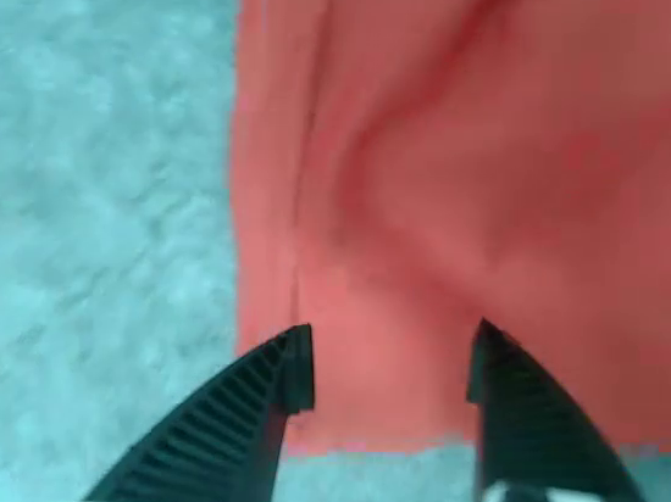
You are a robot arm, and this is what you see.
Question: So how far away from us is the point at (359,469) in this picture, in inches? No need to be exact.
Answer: Roughly 7 inches from the viewpoint.

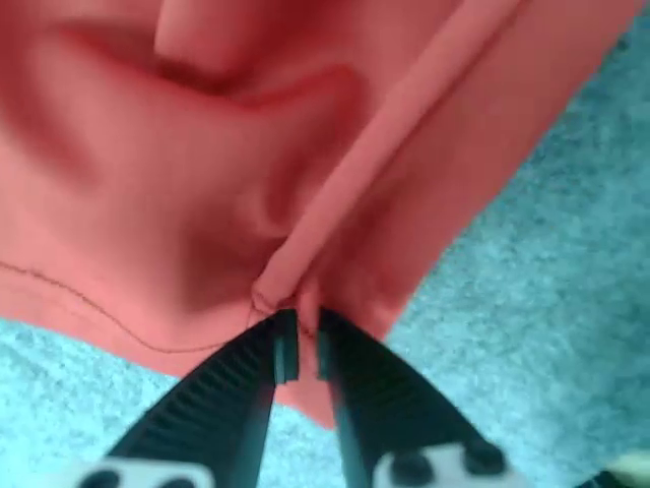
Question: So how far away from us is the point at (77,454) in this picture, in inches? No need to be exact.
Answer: Roughly 6 inches from the viewpoint.

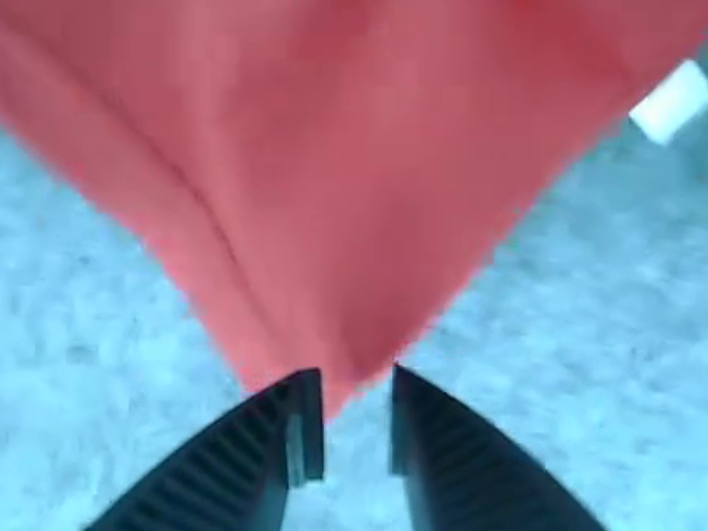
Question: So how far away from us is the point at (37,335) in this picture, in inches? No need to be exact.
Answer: Roughly 7 inches from the viewpoint.

